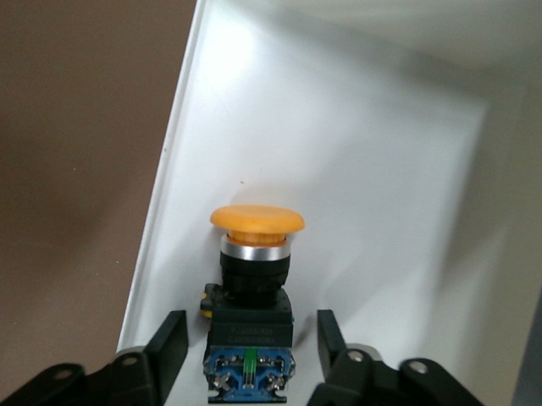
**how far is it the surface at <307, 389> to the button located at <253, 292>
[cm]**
7.6 centimeters

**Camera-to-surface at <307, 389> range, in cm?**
16.5 centimeters

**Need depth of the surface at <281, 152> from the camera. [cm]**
15.4 centimeters

